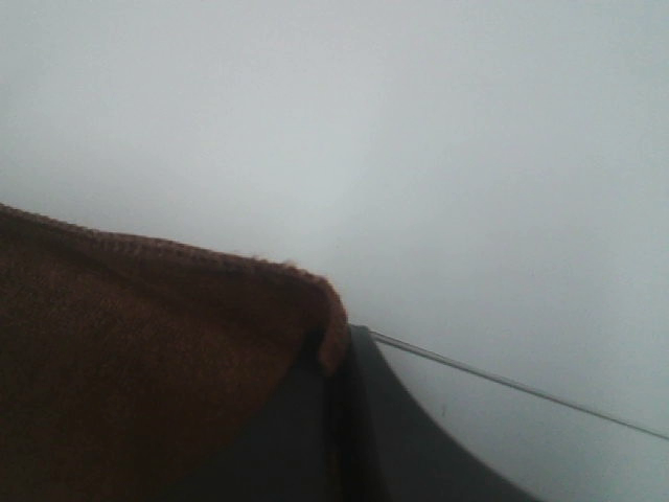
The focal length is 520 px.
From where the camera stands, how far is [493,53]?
1.017 feet

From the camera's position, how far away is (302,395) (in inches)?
3.42

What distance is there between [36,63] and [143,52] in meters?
0.057

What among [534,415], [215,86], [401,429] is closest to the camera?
[401,429]

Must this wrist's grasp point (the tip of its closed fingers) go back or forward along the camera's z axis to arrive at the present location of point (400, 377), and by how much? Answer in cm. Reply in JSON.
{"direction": "forward", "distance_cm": 8.9}

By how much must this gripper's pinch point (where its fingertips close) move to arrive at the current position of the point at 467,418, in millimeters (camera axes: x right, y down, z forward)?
(51, 40, 81)

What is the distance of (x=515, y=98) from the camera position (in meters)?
0.291

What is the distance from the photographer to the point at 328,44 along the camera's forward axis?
1.010 ft

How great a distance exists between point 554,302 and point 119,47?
0.265 metres

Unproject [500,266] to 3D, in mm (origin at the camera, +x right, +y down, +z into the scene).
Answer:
(75, 15, 237)

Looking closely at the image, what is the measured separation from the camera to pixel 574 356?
0.217 meters

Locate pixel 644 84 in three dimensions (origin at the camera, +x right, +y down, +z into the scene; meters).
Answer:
(0.176, -0.084, 0.300)

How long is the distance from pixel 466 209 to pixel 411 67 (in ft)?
0.324

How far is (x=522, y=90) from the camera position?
295mm

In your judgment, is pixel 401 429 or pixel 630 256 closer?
pixel 401 429

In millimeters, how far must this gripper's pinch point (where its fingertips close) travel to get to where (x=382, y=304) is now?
105

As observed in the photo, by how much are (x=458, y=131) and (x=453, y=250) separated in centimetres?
7.4

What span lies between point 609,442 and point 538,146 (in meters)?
0.145

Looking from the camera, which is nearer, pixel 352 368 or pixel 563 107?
pixel 352 368

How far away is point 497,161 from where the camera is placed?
0.269 m

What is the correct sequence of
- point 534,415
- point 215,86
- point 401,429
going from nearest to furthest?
point 401,429, point 534,415, point 215,86

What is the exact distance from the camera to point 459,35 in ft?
1.042

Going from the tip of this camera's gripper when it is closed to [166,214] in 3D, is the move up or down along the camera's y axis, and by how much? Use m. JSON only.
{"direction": "up", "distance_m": 0.040}

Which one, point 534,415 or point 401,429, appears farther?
point 534,415

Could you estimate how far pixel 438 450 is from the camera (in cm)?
7.2

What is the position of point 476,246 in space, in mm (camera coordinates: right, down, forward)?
(65, 6, 241)
